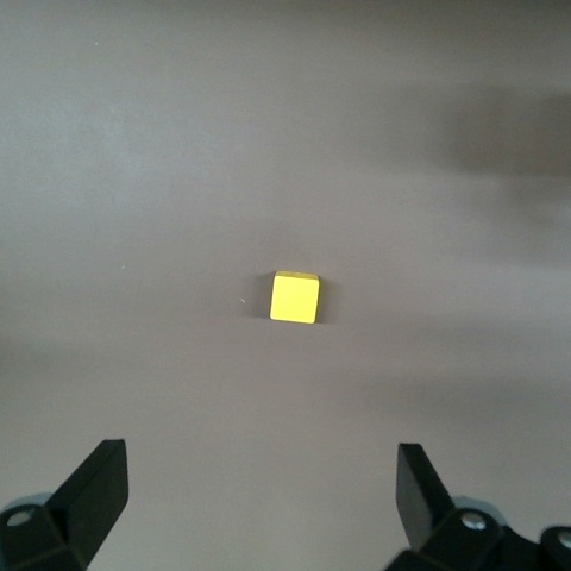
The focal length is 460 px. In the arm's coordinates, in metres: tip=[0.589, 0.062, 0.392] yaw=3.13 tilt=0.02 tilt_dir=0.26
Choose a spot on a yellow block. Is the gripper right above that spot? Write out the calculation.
Yellow block: at (295, 290)
Where the gripper would land: (291, 301)
Offset right in the picture ≈ 0.005 m
Offset up in the picture ≈ 0.012 m
Picture right, in the arm's axes = (cos(yaw), sin(yaw)) = (cos(3.13), sin(3.13)) = (-1.000, 0.012)
Picture up, in the arm's axes = (-sin(yaw), cos(yaw)) = (-0.012, -1.000)
Move = offset right × picture right + offset up × picture up = 0.005 × (-1.000, 0.012) + 0.012 × (-0.012, -1.000) = (-0.005, -0.012) m
Target = tip + move = (0.589, 0.062) + (-0.005, -0.012) = (0.584, 0.050) m
Length of the move = √((-0.005)² + (-0.012)²) = 0.013 m
Lined up (within 0.02 m)? 0.013 < 0.02, so yes
